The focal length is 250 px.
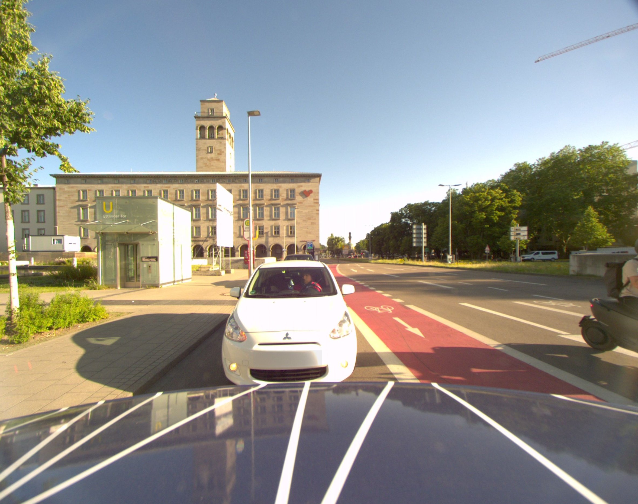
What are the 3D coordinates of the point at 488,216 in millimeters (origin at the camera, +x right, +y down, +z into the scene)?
(36699, -7671, 55957)

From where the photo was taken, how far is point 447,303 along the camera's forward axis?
320 inches

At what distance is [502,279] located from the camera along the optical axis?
46.1 ft

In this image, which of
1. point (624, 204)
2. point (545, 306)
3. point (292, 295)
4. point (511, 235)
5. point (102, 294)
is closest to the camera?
point (292, 295)

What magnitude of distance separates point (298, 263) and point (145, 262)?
743cm

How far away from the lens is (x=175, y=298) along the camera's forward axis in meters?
9.14

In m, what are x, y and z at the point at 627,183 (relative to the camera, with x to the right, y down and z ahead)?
(66.10, -14.74, 56.77)

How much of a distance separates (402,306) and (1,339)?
9.12 m

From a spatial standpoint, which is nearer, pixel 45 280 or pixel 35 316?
pixel 35 316

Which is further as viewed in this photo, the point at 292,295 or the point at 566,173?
the point at 566,173

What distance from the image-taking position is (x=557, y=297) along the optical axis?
8769mm

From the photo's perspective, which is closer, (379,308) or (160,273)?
(379,308)

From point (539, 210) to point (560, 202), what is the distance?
4.34 m

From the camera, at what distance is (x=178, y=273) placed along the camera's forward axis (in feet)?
42.3

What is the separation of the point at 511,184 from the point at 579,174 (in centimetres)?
1463

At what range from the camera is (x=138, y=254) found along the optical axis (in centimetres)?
1250

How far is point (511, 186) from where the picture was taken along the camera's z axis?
217 ft

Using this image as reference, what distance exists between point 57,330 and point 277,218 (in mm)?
52056

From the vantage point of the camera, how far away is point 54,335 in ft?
14.9

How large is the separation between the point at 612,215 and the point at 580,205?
5181mm

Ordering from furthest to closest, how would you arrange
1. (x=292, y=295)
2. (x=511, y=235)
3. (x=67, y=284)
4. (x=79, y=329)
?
1. (x=511, y=235)
2. (x=67, y=284)
3. (x=79, y=329)
4. (x=292, y=295)

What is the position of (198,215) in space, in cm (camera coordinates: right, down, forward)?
(-2960, -893, 5891)

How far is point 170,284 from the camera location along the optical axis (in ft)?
39.4
